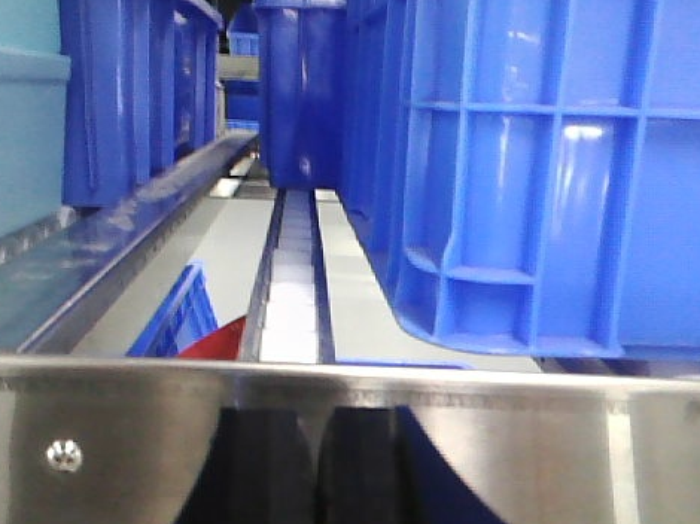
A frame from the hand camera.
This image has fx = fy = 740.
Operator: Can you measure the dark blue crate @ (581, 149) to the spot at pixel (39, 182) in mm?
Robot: 333 millimeters
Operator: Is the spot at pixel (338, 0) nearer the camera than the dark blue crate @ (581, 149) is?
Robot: no
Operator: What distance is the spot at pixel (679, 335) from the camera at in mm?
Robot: 280 millimeters
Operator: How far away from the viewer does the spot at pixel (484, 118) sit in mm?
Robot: 248 millimeters
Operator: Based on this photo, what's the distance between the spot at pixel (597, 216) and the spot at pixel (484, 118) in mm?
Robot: 53 millimeters
